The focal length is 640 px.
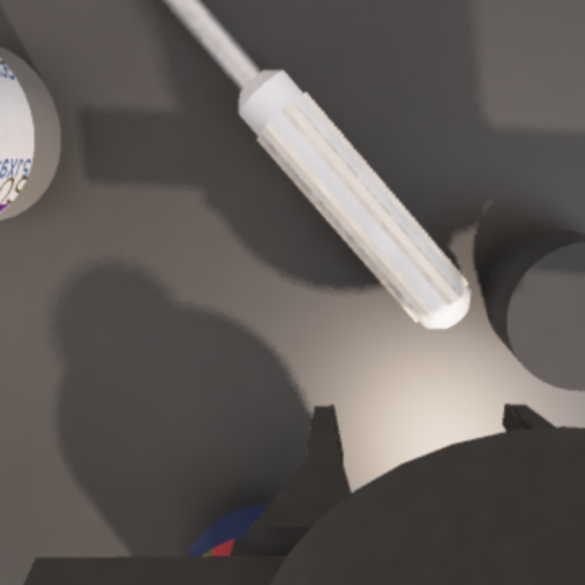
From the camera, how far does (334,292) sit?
0.542 ft

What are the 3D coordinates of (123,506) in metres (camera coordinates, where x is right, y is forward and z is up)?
(-0.049, 0.183, -0.062)

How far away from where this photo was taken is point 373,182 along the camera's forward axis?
0.148 meters

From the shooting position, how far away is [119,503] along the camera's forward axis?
0.600 feet

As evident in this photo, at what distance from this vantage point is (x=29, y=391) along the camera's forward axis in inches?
6.98

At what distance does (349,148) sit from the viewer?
0.147m

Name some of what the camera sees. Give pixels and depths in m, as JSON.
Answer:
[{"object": "cylinder", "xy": [577, 308], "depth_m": 0.140}, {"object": "screwdriver", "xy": [290, 125], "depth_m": 0.143}]

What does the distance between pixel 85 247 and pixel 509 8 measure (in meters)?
0.118

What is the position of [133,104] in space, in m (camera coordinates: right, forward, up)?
(-0.040, 0.159, 0.047)

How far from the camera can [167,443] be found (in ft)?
0.583

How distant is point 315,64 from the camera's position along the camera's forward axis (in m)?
0.154

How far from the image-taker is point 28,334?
0.174m
